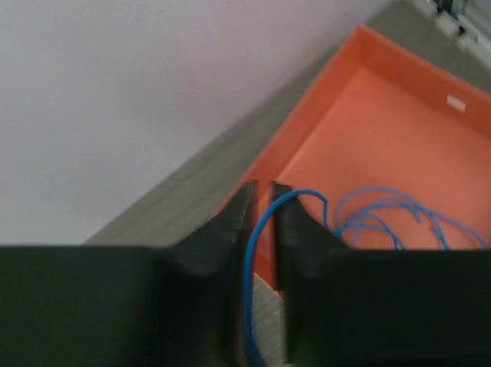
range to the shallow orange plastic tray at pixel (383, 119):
35.1 centimeters.
